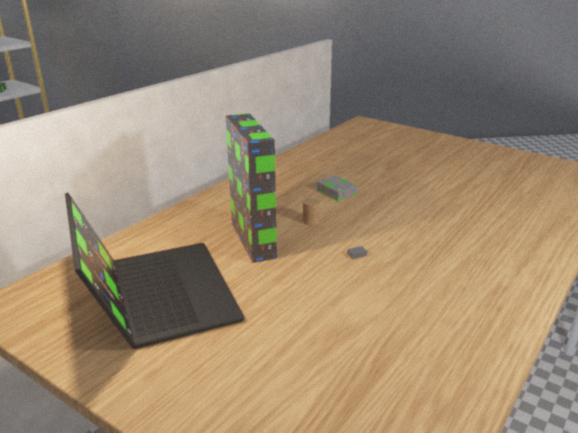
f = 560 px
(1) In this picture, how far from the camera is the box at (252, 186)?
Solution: Around 114 cm.
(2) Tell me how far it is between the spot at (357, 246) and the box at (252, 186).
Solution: They're about 29 cm apart.
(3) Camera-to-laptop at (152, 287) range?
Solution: The camera is 113 cm from the laptop at (152, 287).
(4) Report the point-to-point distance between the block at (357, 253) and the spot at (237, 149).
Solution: About 35 cm.
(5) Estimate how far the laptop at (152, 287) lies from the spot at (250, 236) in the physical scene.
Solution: Around 23 cm, point to point.
